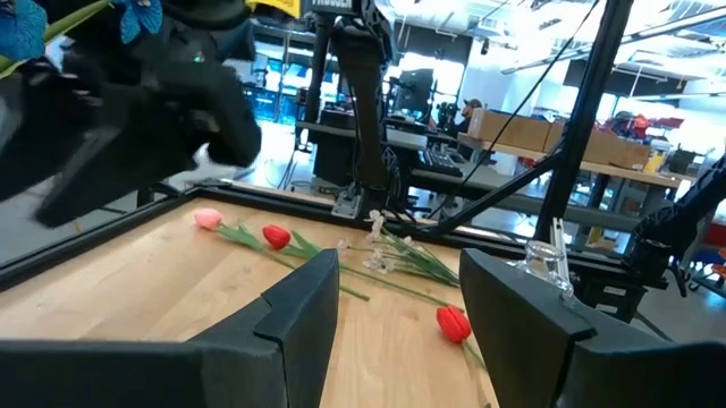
Tell me whether the jaws would still fall short of the red tulip at (452, 321) once pushed 60 centimetres along their axis. Answer yes or no.
Answer: No.
Estimate the left/right move needed to align the gripper with the red tulip at (452, 321). Tell me briefly.
Answer: Something like 9.1 centimetres to the right.
how far is the red tulip at (452, 321) off the gripper line vertically in the hand cam
Tell me briefly.
Answer: Estimate: 22.1 centimetres down.
